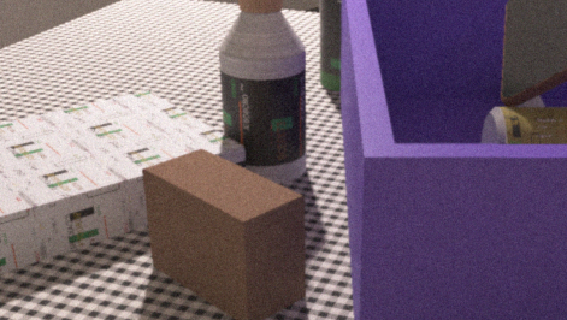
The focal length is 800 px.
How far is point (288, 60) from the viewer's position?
0.551m

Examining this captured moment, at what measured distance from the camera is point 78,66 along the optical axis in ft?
2.740

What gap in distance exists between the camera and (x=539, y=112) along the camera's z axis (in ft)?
1.698

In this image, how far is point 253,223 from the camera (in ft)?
1.329

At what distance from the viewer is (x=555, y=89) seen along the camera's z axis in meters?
0.722

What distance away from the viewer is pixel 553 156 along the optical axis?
1.089ft

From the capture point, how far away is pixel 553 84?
0.508 m

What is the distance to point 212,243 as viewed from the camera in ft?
1.404

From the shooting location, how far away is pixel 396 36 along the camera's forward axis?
708mm
